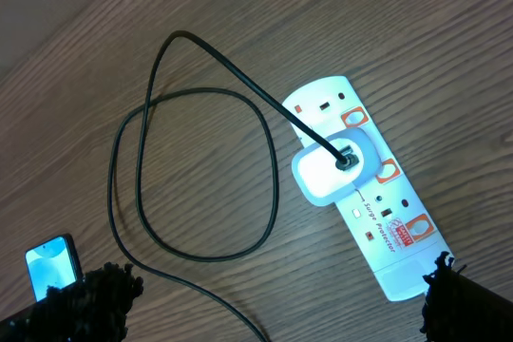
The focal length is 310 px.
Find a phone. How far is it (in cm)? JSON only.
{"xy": [51, 259], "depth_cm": 38.6}
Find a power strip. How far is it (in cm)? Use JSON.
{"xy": [400, 240], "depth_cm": 26.0}
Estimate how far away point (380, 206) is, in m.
0.27
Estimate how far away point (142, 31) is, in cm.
37.1
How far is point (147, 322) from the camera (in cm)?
35.5
